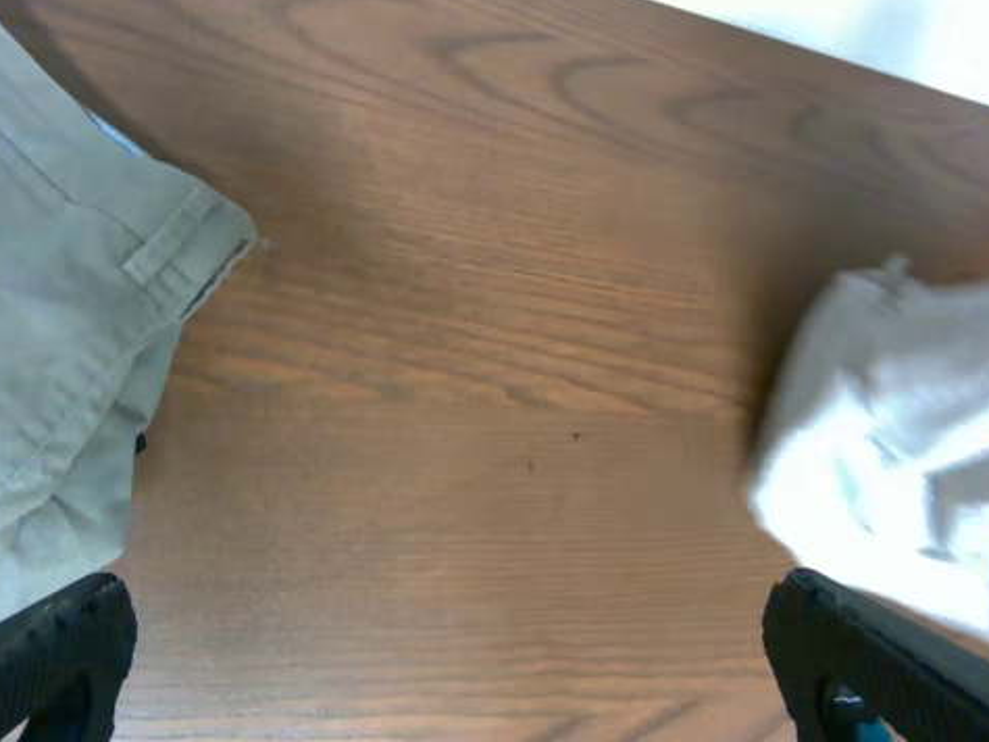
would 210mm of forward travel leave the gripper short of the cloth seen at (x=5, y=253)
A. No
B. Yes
A
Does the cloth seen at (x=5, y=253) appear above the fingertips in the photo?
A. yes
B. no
A
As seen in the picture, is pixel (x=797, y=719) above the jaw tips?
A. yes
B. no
B
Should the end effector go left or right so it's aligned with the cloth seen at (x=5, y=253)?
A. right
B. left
B
